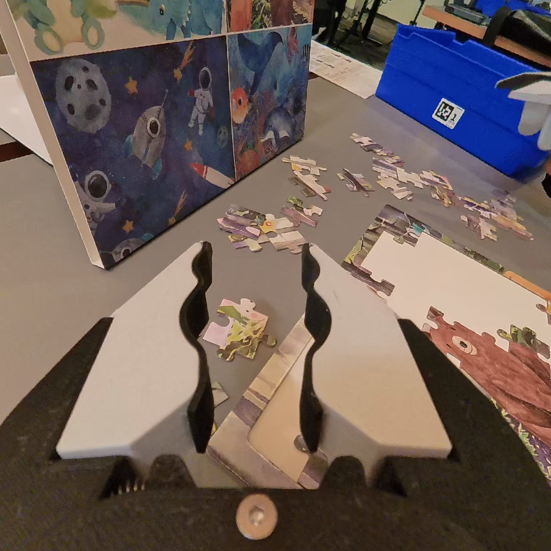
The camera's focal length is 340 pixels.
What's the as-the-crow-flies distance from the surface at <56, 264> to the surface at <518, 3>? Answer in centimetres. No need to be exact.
268 centimetres.
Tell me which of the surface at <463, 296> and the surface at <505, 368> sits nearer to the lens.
The surface at <505, 368>.
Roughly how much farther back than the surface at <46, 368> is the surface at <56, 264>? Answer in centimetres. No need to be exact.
4 centimetres.
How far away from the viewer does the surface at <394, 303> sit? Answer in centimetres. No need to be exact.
26 centimetres.
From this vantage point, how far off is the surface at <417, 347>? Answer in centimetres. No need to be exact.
9 centimetres.
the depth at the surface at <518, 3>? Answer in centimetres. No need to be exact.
193 centimetres.
